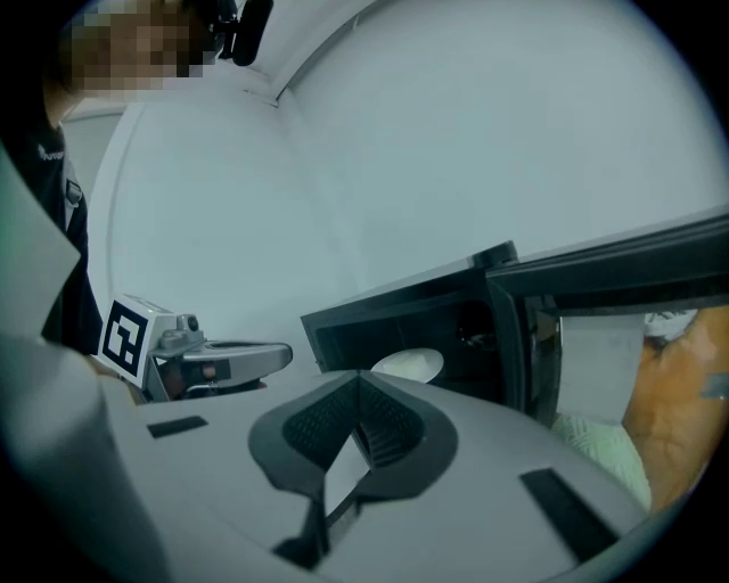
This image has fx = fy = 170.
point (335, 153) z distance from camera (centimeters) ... 78
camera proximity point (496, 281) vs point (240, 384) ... point (496, 281)
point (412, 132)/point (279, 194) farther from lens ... point (279, 194)
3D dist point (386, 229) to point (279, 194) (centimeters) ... 60
